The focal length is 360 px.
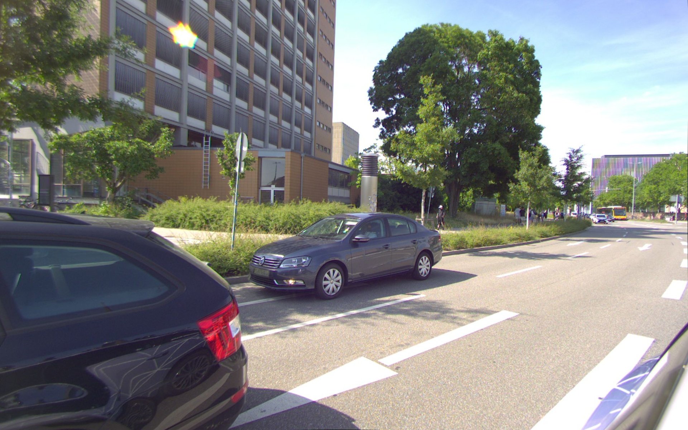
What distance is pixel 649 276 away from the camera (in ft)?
28.5

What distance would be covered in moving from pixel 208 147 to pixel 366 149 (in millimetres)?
11548

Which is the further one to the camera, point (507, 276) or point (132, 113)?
point (507, 276)

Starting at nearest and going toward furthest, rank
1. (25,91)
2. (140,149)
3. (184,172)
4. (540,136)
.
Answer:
1. (25,91)
2. (140,149)
3. (184,172)
4. (540,136)

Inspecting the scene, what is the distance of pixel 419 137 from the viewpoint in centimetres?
1322

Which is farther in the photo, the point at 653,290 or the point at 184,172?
the point at 184,172

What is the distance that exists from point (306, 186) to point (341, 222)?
20118 mm

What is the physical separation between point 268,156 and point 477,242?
1603 centimetres

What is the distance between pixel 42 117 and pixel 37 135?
2741cm

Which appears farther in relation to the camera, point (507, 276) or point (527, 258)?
point (527, 258)

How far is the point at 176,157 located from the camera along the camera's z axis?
27.0 meters

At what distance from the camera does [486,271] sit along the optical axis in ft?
29.4

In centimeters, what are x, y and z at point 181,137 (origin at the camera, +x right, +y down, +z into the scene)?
(-1368, -610, 3077)

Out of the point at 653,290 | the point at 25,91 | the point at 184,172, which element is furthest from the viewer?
the point at 184,172

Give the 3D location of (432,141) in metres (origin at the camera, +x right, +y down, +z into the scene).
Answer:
(3.37, -2.44, 12.85)

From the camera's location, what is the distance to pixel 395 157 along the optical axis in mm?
13152

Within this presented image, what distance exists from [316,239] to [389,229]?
5.29 feet

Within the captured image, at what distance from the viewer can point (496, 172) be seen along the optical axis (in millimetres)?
34181

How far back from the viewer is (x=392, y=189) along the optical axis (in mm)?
44348

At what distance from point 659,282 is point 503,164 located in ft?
78.0

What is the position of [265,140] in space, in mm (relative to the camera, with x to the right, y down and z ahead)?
(-9074, -8283, 43674)

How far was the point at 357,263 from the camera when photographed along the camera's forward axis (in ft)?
21.1

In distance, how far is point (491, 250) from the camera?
14.3 meters
